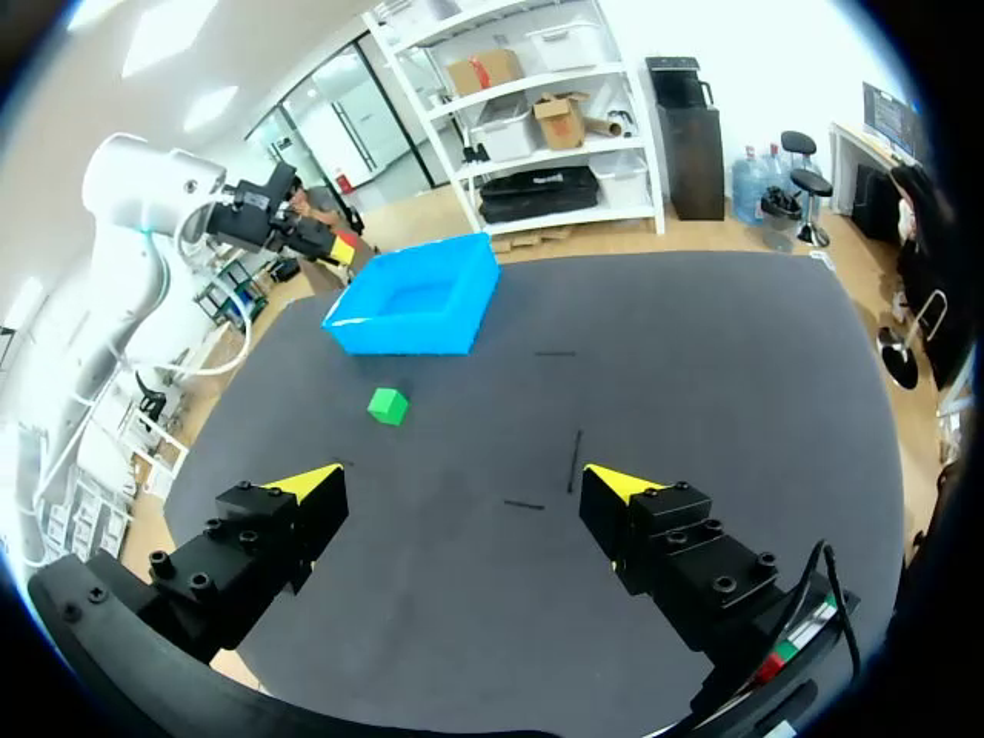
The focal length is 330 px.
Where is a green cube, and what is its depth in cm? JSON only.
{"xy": [389, 403], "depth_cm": 35.1}
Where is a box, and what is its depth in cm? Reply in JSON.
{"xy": [420, 297], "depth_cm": 51.6}
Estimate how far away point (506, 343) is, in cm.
38.3
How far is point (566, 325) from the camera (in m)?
0.364
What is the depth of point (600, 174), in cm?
143.2
